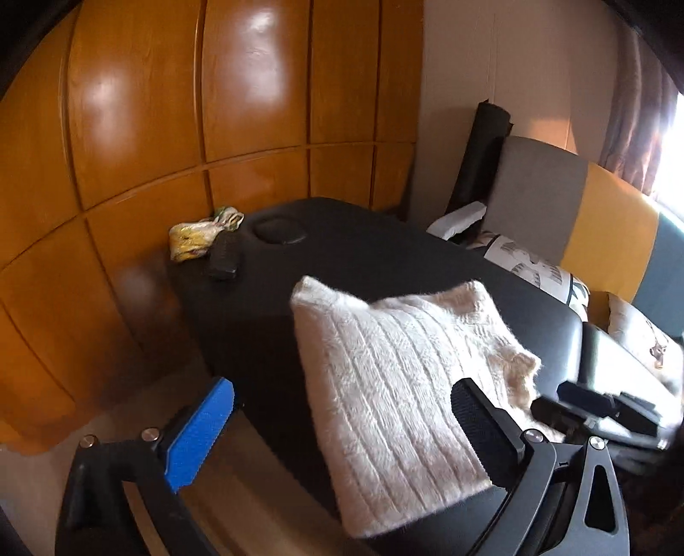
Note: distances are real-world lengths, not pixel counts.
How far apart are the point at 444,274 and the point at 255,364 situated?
340mm

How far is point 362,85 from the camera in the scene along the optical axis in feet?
2.541

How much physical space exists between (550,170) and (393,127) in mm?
713

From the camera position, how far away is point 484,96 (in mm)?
812

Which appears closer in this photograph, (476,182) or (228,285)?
(228,285)

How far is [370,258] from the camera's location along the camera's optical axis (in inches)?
18.66

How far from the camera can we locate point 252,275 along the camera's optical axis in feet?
1.388

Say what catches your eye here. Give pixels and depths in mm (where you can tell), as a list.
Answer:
- cream ribbed knit sweater (398, 385)
- black padded table (351, 257): 475 mm

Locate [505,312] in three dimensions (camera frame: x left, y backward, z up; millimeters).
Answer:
(-261, -360, -19)

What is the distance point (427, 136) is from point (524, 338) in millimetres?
1222

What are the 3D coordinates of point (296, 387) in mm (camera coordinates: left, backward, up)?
(46, -270, -93)

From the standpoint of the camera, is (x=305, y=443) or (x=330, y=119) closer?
(x=305, y=443)

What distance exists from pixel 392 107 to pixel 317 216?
2.543ft

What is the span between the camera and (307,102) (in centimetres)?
67.7

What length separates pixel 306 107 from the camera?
688 mm

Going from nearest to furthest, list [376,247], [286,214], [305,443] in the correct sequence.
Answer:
1. [305,443]
2. [376,247]
3. [286,214]

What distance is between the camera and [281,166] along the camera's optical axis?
29.85 inches

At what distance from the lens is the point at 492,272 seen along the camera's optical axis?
45.1 centimetres
